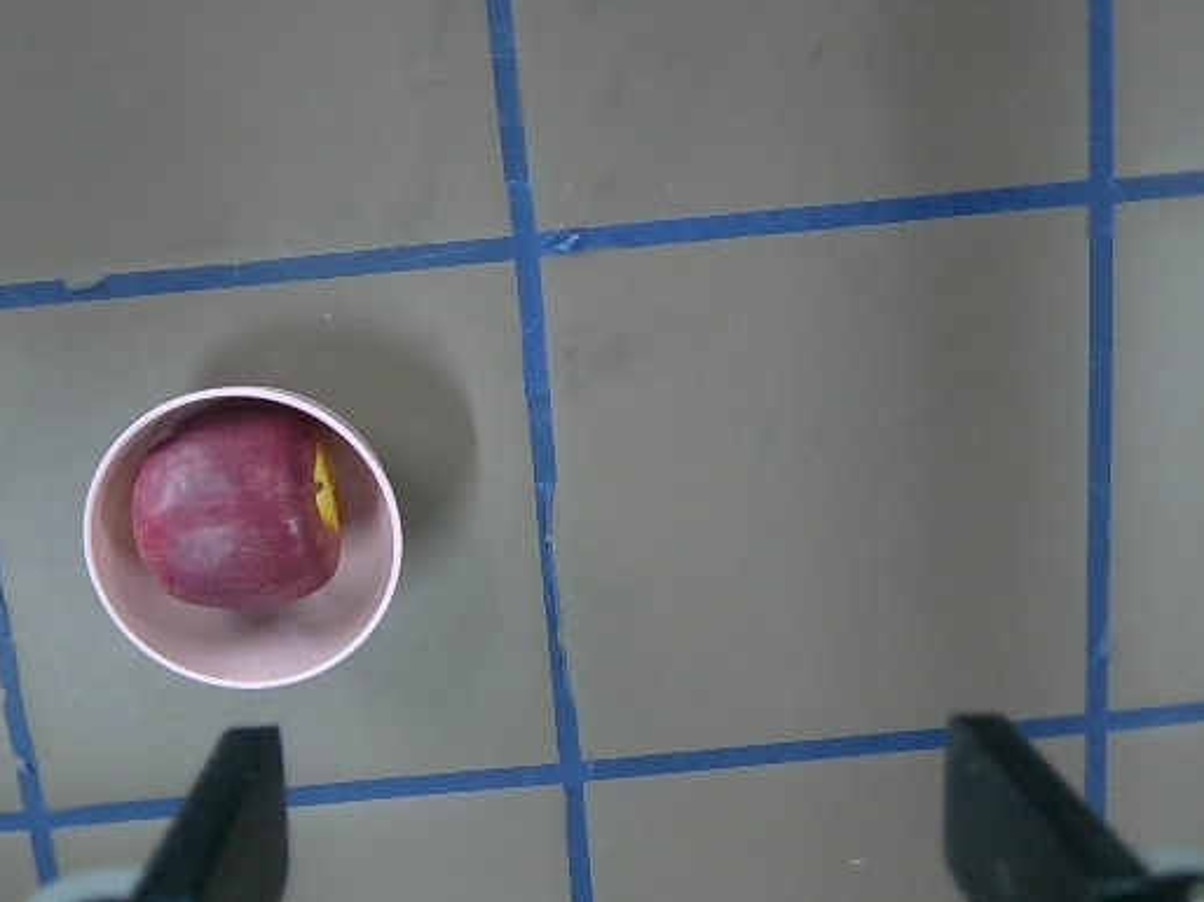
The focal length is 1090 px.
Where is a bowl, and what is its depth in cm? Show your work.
Pixel: (279, 645)
Edges: (243, 387), (243, 687)
Apparent size = 687 - 387 = 300 px
Physical size ~ 11.7 cm
Distance from the camera = focal length * physical size / apparent size = 1090 * 11.7 / 300 = 42.5 cm
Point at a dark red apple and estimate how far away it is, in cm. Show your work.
Pixel: (233, 493)
Edges: (235, 404), (235, 607)
Apparent size = 607 - 404 = 203 px
Physical size ~ 7.6 cm
Distance from the camera = focal length * physical size / apparent size = 1090 * 7.6 / 203 = 40.8 cm
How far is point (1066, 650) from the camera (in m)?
0.481
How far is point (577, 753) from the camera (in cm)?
48.9
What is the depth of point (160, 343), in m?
0.452
